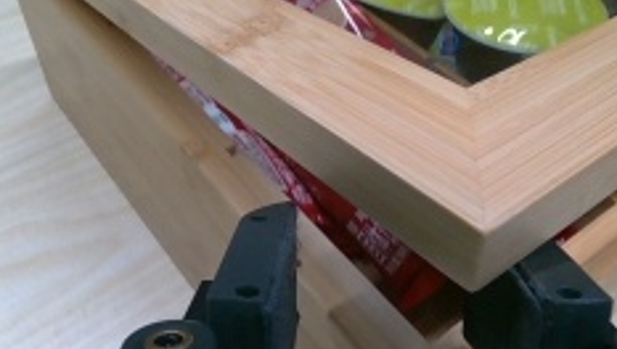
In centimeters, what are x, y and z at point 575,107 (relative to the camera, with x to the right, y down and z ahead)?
(4.1, -1.0, 8.6)

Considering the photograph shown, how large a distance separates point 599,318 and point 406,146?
0.109ft

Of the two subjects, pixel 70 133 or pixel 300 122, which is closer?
pixel 300 122

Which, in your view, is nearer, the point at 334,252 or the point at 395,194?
the point at 395,194

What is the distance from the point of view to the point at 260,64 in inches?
3.81

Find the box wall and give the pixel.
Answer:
(173, 186)

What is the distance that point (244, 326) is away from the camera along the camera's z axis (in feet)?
0.237

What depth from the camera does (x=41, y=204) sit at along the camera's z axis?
0.750ft

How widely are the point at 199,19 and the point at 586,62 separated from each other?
0.069 metres

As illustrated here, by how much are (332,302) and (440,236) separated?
0.034 m

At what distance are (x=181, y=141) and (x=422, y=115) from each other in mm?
79

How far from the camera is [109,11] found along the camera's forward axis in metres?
0.150

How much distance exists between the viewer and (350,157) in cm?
8.2

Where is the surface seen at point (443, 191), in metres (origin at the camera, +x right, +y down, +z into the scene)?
(0.017, 0.002, 0.073)

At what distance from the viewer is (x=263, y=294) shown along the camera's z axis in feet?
0.241

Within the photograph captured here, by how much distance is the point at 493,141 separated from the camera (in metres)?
0.080

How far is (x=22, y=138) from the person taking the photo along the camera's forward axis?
0.836 ft

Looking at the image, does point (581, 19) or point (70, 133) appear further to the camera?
point (70, 133)
